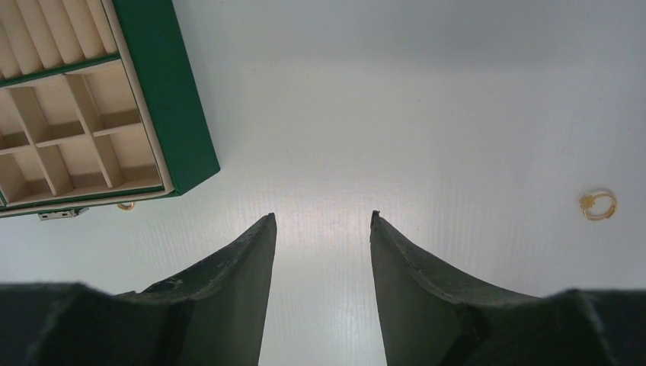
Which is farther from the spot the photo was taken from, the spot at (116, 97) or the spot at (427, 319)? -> the spot at (116, 97)
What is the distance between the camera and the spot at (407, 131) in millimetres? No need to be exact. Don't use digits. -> two hundred thirty-eight millimetres
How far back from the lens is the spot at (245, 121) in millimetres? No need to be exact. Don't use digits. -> two hundred fifty-seven millimetres
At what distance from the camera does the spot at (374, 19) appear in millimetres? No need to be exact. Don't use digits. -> two hundred eighteen millimetres
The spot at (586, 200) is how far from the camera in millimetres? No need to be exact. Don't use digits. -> two hundred thirty-two millimetres
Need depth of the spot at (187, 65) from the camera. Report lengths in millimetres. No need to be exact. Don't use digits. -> two hundred forty-six millimetres
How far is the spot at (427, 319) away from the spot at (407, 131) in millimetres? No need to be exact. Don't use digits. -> one hundred eighty-eight millimetres
